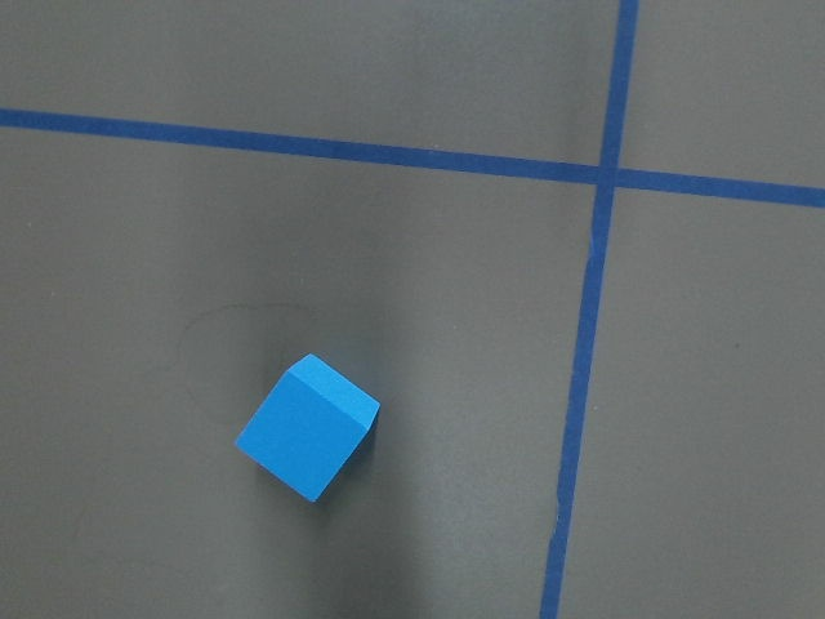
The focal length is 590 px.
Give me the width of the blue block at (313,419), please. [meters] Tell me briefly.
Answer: The width across the blue block at (313,419) works out to 0.050 m.
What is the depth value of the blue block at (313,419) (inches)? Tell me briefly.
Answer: From the viewpoint of this photo, the blue block at (313,419) is 11.5 in away.
